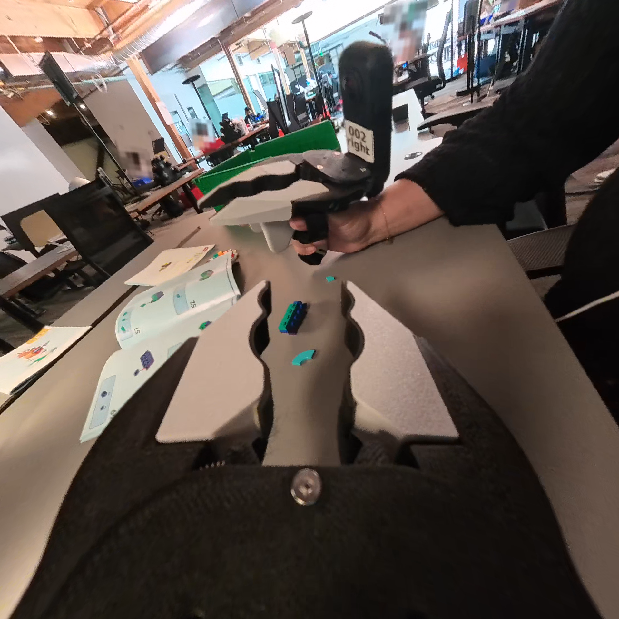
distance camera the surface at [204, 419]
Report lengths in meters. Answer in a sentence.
I'd estimate 0.066 m.

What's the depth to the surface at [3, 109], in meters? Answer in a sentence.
It's roughly 4.939 m from the lens.

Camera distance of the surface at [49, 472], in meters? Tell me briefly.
Depth: 0.227 m.

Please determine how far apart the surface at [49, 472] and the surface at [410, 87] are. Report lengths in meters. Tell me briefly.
Around 4.166 m.

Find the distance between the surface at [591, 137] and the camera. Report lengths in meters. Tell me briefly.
Maybe 0.241 m.

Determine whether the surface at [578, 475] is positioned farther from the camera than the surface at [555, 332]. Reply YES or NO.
NO.

